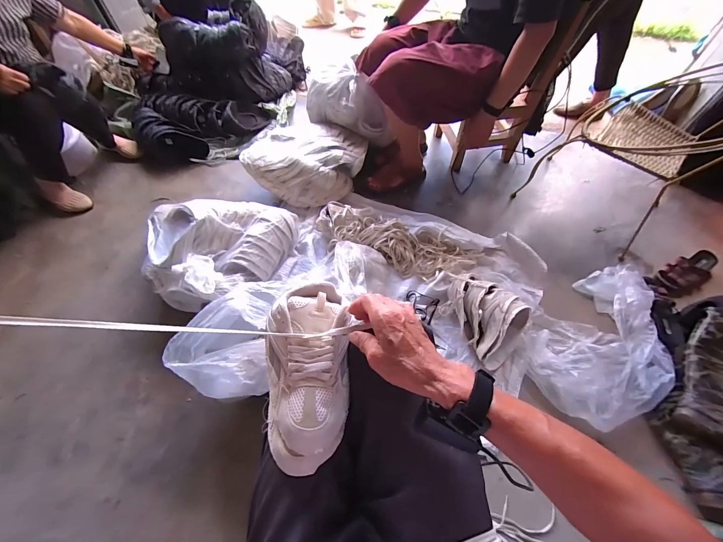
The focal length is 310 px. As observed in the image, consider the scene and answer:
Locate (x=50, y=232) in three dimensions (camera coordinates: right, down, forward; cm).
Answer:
(-115.7, -14.3, 115.9)

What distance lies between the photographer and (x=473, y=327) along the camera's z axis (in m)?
0.925

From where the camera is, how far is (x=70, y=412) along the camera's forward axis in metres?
0.860

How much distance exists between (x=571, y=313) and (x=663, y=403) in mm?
319

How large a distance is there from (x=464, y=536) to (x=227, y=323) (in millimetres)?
671

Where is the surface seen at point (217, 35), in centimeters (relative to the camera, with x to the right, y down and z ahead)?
(-63.5, -103.6, 137.3)

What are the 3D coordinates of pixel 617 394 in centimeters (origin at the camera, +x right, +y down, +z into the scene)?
(67.3, 32.4, 82.2)

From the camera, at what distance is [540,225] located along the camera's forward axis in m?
1.195

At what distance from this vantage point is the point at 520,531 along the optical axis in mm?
731

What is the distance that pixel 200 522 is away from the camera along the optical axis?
2.578ft

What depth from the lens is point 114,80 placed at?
5.156ft

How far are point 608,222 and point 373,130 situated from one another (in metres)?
0.999

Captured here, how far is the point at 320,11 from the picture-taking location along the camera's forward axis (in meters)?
2.198

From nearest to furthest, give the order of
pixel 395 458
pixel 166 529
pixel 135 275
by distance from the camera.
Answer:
pixel 395 458, pixel 166 529, pixel 135 275

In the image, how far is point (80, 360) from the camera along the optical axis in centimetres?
99.7

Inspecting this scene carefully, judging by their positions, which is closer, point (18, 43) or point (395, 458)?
point (395, 458)

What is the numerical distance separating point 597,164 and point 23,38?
2.298 m

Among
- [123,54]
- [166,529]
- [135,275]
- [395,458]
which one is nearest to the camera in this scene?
[395,458]

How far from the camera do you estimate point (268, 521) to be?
1.190 ft

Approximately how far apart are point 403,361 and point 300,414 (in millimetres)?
144

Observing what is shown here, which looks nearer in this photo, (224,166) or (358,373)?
(358,373)

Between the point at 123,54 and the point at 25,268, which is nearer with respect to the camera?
the point at 25,268

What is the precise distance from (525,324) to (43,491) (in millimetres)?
1349
